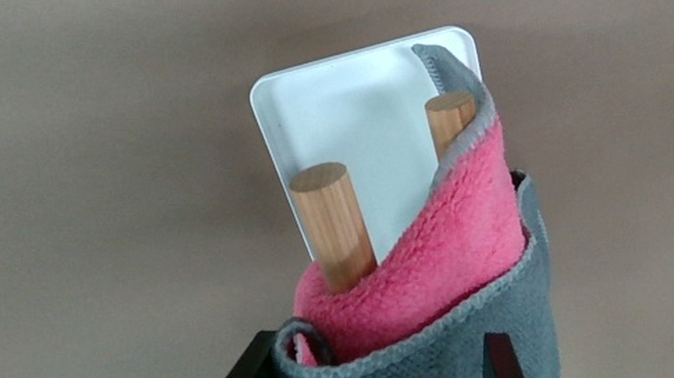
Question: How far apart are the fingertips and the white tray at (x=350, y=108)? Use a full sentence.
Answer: Right now, the white tray is 12.1 centimeters from the gripper tips.

